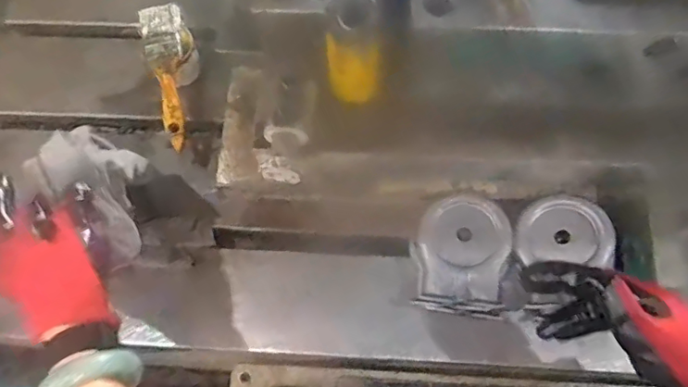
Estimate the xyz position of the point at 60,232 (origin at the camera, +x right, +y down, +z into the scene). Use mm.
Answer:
(-228, 32, 427)

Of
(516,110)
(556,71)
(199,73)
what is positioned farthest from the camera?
(199,73)

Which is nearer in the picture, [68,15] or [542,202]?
[542,202]

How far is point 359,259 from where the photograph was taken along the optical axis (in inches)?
24.00

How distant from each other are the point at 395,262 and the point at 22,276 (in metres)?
0.362

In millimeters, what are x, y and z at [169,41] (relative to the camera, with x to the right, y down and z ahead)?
(-216, -188, 671)

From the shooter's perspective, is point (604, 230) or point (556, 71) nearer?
point (556, 71)

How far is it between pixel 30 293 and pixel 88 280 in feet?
0.149

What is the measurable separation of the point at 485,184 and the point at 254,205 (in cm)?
26.8

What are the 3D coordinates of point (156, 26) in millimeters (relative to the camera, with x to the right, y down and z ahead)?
(-232, -207, 672)

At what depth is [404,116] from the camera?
22.40 inches

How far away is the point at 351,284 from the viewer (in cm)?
60.7

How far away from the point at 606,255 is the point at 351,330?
281mm

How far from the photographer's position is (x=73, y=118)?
70.3 cm

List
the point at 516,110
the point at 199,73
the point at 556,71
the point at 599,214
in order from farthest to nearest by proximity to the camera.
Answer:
the point at 199,73
the point at 599,214
the point at 516,110
the point at 556,71

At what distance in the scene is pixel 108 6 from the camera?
2.455ft

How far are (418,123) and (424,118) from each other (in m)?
0.010

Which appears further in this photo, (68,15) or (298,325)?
(68,15)

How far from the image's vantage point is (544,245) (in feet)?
1.814

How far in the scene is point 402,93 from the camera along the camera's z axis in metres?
0.556

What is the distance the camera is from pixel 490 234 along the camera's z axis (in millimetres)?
561

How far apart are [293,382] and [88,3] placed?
1.925 feet

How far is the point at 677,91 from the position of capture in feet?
1.491
